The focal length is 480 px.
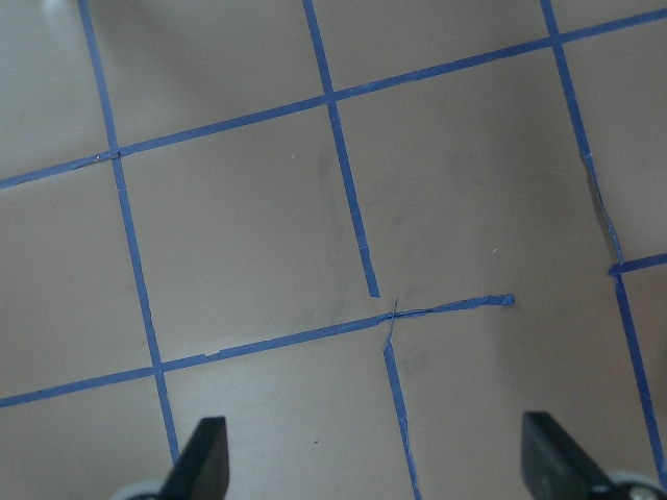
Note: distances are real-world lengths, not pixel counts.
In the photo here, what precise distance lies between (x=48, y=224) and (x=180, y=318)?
0.184 m

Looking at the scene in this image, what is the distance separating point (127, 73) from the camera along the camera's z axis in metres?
0.531

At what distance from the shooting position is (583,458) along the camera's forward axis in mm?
117

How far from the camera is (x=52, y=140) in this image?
21.11 inches

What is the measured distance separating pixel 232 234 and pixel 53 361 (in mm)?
243

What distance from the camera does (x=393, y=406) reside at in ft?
1.619

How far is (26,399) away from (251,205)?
32.9cm

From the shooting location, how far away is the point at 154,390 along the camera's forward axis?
517 millimetres

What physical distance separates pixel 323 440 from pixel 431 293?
0.188m

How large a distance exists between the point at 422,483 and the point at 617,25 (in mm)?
503

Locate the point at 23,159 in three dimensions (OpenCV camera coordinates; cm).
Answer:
(-34.8, -10.3, 53.9)

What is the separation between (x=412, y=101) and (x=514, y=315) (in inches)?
9.51

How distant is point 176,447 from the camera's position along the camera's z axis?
0.513 m

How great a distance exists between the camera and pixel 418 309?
49.4 cm

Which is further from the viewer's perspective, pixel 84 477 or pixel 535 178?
pixel 84 477

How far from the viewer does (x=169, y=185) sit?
20.58 inches

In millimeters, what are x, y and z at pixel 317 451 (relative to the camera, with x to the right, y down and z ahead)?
(-18, 206, 499)

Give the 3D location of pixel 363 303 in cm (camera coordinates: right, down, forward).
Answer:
(2.9, 5.4, 50.0)

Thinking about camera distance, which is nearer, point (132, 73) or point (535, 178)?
point (535, 178)

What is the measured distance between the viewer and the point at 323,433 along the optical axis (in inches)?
19.65
